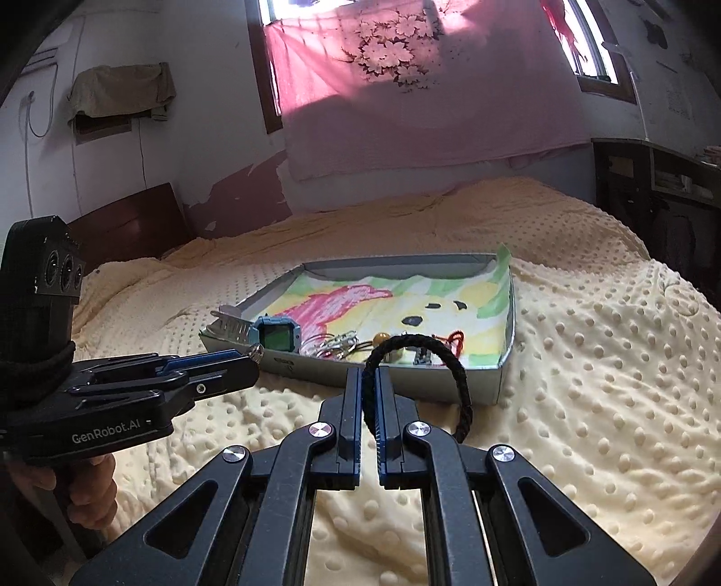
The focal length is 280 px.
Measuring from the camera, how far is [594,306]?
188mm

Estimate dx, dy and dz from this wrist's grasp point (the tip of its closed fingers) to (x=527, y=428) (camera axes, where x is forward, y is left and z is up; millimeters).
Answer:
(18, -109, -46)

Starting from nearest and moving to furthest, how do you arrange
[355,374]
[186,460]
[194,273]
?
[355,374]
[186,460]
[194,273]

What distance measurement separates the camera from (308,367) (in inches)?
8.64

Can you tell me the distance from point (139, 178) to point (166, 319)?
4.675ft

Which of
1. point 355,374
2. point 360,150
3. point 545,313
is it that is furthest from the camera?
point 360,150

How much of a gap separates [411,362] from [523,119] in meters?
1.04

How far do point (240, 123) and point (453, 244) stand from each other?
1.26 m

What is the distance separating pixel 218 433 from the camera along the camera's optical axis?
188mm

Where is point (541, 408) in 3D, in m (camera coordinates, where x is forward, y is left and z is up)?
(0.155, -0.125, -0.073)

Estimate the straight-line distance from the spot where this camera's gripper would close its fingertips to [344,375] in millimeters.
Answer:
79

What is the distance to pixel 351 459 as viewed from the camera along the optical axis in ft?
0.22

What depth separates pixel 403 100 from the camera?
86.3 centimetres

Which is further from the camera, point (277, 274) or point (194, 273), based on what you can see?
point (194, 273)

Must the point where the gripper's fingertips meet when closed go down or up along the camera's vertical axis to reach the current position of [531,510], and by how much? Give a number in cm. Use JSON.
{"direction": "down", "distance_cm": 1.7}

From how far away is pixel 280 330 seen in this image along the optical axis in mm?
270

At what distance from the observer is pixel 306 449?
68mm

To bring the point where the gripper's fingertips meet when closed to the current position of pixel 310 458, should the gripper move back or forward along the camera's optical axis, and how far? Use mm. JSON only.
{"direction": "back", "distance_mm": 64}

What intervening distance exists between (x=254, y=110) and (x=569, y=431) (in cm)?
155.2

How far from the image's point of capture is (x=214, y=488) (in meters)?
0.05

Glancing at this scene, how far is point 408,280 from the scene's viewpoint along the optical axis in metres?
0.39

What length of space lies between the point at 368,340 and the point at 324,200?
1.07m

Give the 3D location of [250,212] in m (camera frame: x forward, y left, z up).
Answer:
(1.377, 0.617, 0.503)

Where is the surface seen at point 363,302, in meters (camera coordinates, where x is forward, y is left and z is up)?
(0.360, -0.001, 0.002)

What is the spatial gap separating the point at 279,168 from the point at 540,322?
1319mm

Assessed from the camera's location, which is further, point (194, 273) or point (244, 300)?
point (194, 273)
